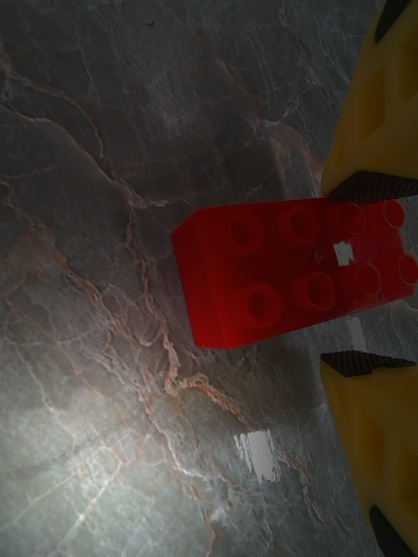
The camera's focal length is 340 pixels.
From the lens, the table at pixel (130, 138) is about 91 mm away.
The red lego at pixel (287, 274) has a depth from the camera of 79 mm.
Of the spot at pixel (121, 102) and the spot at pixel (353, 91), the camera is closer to the spot at pixel (353, 91).
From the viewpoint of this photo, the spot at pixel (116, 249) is 85 mm away.
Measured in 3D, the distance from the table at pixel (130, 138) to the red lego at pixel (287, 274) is 55 mm.
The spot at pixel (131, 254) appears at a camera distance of 86 mm.
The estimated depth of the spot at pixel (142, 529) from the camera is 77 mm.
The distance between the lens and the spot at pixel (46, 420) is 73 mm.
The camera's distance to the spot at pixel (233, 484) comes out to 88 mm.
